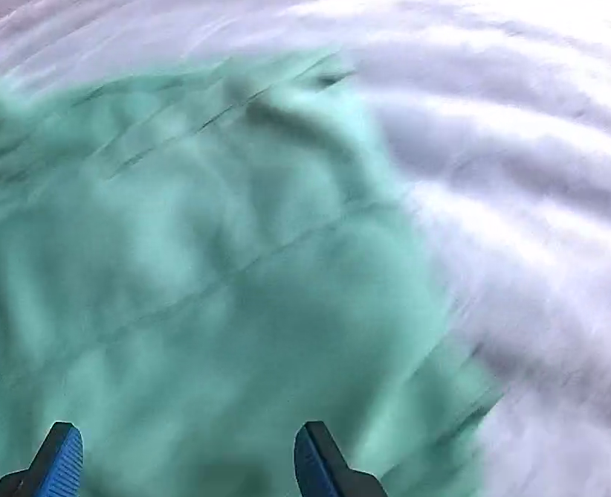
**Question:** What's the distance between pixel (405, 190) and pixel (432, 400) in inches? Digits only.
**Answer:** 3.9

**Question:** Depth check: which is nearer the camera, pixel (205, 271) or pixel (33, 483)?
**Answer:** pixel (33, 483)

**Question:** Find the depth of pixel (39, 292). Measure in inches. Digits only.
**Answer:** 7.6

**Question:** Pixel (432, 400) or pixel (405, 190), which one's closer?
**Answer:** pixel (432, 400)

**Question:** As seen in the photo, which lies farther from the camera: pixel (527, 242) or pixel (264, 405)?
**Answer:** pixel (527, 242)

